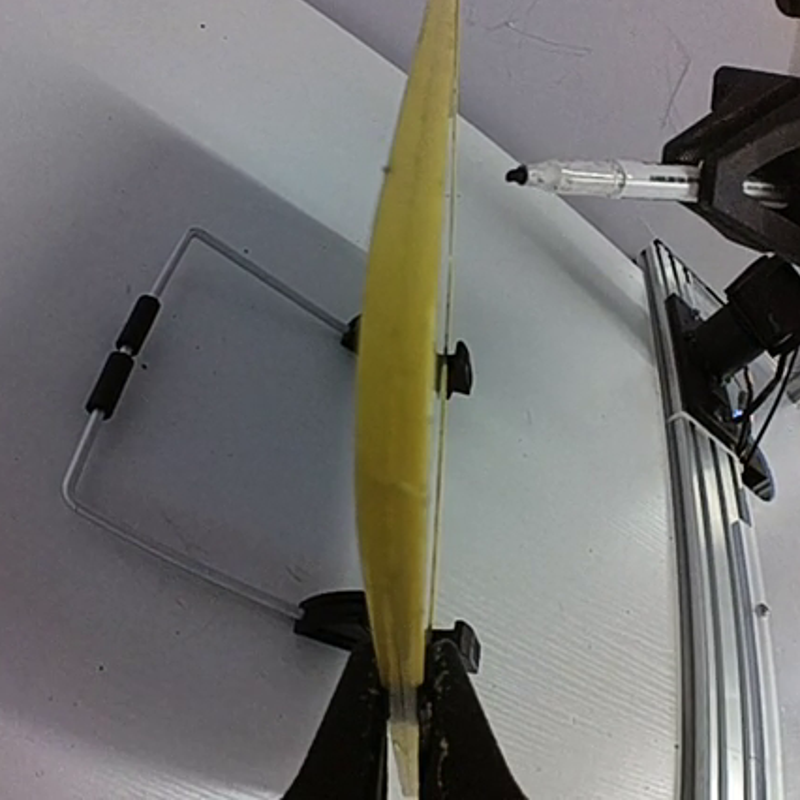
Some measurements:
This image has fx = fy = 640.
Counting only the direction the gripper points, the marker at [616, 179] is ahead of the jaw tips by 9 cm.
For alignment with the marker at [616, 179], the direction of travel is right.
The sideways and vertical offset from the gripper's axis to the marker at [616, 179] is 5 cm to the right and 6 cm up.
